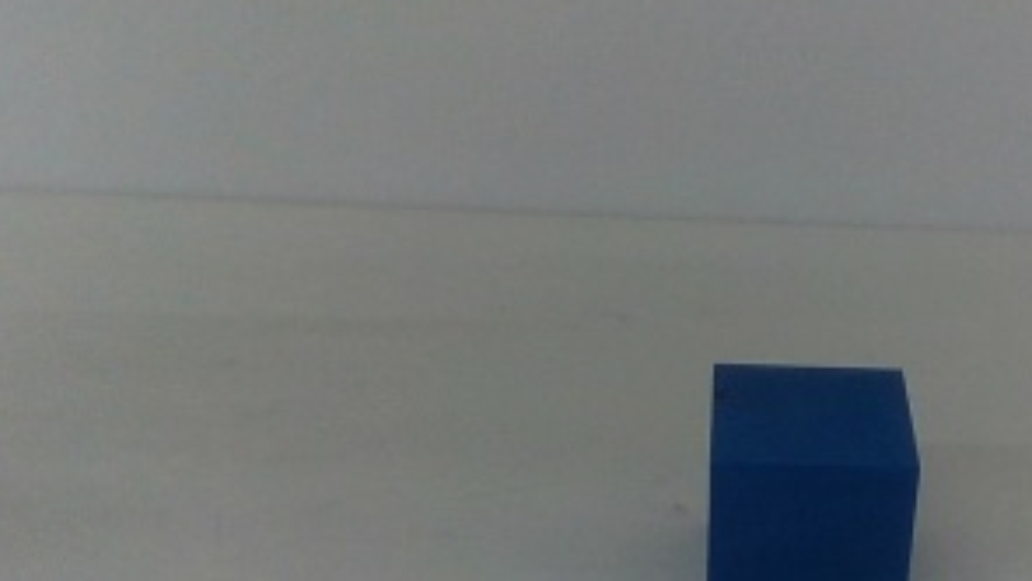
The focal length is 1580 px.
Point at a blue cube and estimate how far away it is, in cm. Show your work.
Location: (813, 456)
Edge pixels: (713, 496), (916, 502)
Size in the image = √((916 − 713)² + (502 − 496)²) = 203 px
Real size ≈ 4.9 cm
Distance from the camera = focal length × real size ÷ size in the image = 1580 × 4.9 ÷ 203 = 38.1 cm
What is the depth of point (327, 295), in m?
0.57
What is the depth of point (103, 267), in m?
0.59
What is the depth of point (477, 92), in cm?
62.4
